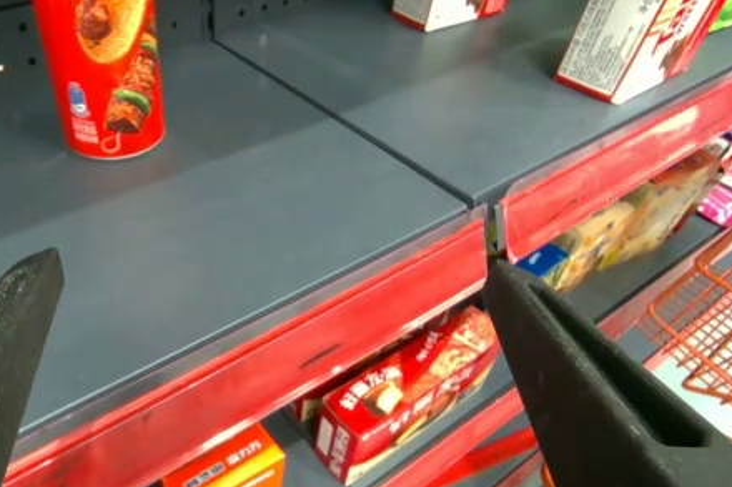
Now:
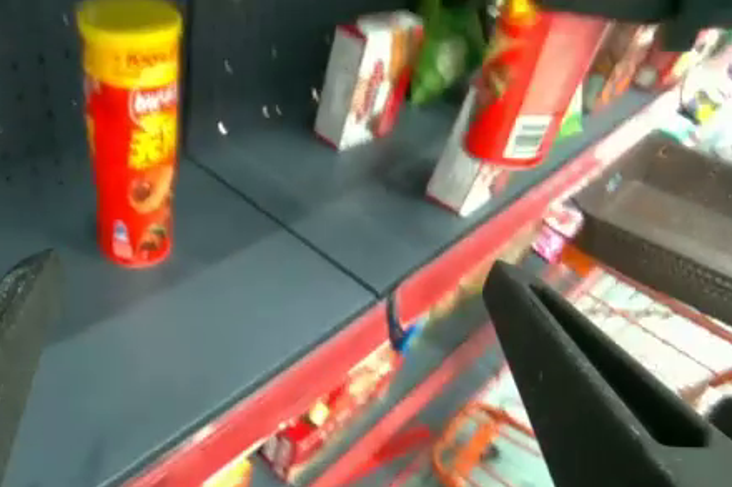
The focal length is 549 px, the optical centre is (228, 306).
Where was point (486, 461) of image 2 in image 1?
hidden
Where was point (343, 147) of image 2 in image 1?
[432, 25]
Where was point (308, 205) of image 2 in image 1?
[372, 90]
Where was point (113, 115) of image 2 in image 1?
out of view
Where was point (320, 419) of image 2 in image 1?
[390, 405]
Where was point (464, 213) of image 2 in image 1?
[620, 101]
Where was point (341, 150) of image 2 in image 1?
[430, 29]
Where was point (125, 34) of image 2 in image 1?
out of view
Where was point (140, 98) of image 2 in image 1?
out of view
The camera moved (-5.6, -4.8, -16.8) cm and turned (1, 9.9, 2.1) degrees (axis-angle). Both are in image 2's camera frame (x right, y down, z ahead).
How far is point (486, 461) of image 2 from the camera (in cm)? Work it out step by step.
Same point in image 1: hidden, so can't triangulate
Estimated depth: about 138.6 cm
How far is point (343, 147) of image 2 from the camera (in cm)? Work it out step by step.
Same point in image 1: (432, 25)
Lens distortion: small
Without the rotation = (432, 25) rotated by (-1, -9.9, -2.1) degrees = (319, 44)
Parallax in y = 44 - 147 = -103 px
Pixels from centre = 44 - 306 = -262 px
Depth = (focal length * move down - pixels from centre * move ahead) / parallax = (549 * (-4.8) - (-262) * (-16.8)) / (-103) = (-2635.2 - 4401.6) / (-103) = -7036.8 / (-103) = 68.3 cm
